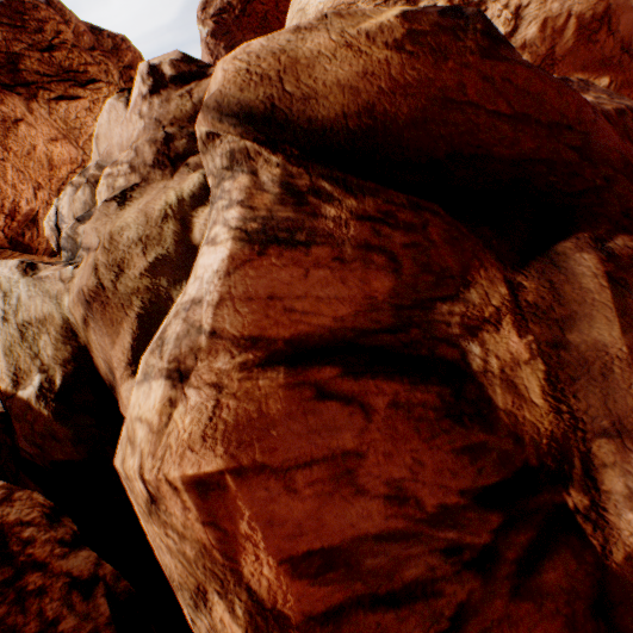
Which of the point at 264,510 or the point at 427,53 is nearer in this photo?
the point at 264,510

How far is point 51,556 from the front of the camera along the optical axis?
6.29 m

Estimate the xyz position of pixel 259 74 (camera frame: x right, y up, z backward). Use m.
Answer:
(-0.76, 3.27, -5.18)

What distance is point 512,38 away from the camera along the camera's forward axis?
80.1 feet

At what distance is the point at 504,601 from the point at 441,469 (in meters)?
1.29

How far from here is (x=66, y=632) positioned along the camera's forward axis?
17.9 ft

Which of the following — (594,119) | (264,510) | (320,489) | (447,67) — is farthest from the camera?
(594,119)

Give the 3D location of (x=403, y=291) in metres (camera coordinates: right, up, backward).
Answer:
(1.10, 0.31, -4.74)

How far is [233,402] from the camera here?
3.50 metres

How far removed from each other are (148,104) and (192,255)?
14.8 feet

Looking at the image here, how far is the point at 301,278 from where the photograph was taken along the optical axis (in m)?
4.43

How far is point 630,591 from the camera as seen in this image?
3707 mm

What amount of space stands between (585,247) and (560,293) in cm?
78

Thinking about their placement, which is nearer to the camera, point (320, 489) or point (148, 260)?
point (320, 489)

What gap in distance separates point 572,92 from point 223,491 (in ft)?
22.1

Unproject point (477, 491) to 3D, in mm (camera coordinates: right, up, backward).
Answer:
(1666, -1811, -3868)

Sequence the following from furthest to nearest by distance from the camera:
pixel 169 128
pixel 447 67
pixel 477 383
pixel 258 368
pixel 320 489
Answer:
1. pixel 169 128
2. pixel 447 67
3. pixel 477 383
4. pixel 258 368
5. pixel 320 489

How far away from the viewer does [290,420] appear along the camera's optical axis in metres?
3.56

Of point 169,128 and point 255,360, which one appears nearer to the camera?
point 255,360

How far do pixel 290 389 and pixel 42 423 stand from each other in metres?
5.86

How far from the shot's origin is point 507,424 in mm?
4262

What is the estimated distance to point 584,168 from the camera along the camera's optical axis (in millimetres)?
5233

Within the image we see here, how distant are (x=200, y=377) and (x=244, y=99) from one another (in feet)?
12.4
